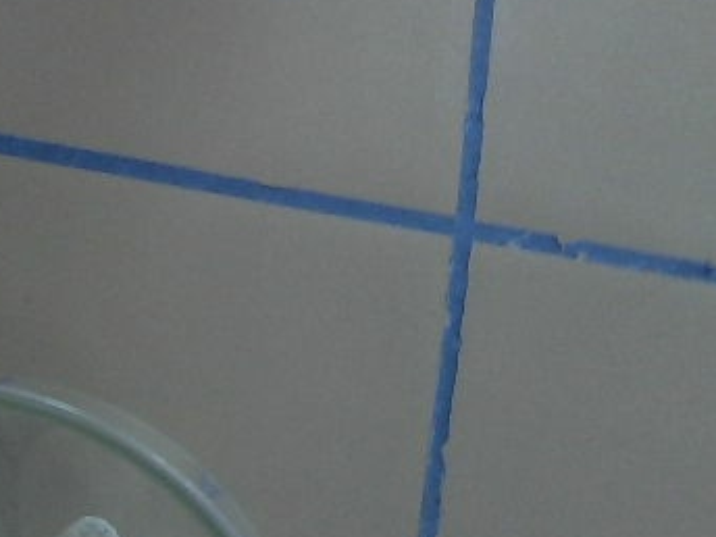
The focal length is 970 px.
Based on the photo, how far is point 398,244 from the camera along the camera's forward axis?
0.480 metres

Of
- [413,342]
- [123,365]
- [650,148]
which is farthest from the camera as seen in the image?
[650,148]

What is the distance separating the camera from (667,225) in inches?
20.35

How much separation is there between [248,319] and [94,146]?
109mm

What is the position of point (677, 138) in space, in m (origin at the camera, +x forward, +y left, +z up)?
(0.523, -0.164, 0.068)

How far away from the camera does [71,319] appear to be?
432 mm

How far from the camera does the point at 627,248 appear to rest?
0.510 meters

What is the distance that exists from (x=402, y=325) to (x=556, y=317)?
0.261 ft

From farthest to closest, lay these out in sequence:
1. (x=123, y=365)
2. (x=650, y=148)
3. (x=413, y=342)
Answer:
1. (x=650, y=148)
2. (x=413, y=342)
3. (x=123, y=365)

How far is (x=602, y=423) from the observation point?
1.639 ft

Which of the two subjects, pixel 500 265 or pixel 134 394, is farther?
pixel 500 265

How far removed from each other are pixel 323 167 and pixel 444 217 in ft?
0.215

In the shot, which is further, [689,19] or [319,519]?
[689,19]

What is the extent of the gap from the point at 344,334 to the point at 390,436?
5.2 centimetres

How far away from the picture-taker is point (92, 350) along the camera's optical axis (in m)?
0.433

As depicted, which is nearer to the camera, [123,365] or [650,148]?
[123,365]

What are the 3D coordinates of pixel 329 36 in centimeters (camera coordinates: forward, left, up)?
(47.5, 1.4, 11.5)

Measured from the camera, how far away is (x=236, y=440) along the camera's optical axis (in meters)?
0.448

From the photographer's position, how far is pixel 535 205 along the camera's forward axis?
49.8 cm

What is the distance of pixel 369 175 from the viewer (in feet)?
1.561

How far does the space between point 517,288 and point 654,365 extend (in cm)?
8.1

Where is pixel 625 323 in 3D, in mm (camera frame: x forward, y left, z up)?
(509, -133, -27)

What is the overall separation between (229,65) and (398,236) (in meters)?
0.117
